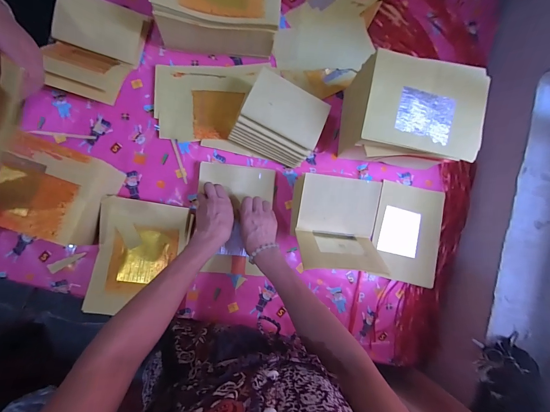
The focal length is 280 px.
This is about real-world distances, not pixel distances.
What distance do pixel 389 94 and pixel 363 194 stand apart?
7.51 inches

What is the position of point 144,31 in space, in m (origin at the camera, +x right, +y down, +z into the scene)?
(-0.273, -0.365, 0.578)

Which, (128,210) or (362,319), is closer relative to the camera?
(128,210)

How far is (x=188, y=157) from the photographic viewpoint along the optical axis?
0.606 meters

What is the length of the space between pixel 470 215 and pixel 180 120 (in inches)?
27.31

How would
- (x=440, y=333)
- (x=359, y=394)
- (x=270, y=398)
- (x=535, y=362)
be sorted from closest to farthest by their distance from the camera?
1. (x=270, y=398)
2. (x=359, y=394)
3. (x=535, y=362)
4. (x=440, y=333)

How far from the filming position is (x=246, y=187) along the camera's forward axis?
606 millimetres

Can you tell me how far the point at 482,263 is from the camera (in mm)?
583

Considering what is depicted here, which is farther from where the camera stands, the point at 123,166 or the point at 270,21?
the point at 123,166

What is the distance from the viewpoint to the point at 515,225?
0.565m

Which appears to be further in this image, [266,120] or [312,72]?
[312,72]

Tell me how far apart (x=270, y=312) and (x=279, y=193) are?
0.266m

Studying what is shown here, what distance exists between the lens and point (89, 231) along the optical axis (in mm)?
525

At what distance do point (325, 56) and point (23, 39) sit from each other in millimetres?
566

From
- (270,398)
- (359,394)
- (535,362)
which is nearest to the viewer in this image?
(270,398)

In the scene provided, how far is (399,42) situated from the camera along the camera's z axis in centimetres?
67.8

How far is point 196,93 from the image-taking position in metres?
0.609

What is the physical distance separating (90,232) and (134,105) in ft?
0.911

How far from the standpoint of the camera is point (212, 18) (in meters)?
0.510

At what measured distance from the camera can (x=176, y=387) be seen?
36.9 cm

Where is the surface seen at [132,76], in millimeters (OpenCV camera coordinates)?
(-304, -276, 589)

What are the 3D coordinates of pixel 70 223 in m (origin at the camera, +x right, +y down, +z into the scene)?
(-0.348, 0.030, 0.470)

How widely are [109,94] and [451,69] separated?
2.170 ft
